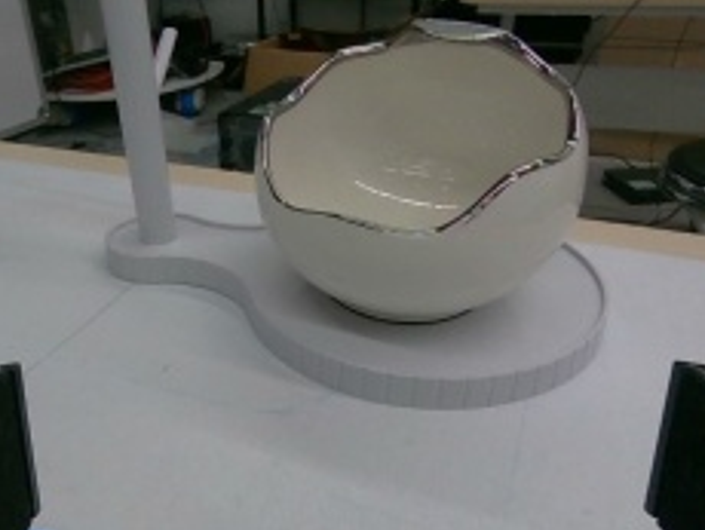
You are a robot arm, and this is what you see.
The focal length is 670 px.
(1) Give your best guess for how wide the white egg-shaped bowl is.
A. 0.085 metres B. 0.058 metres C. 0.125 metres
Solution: C.
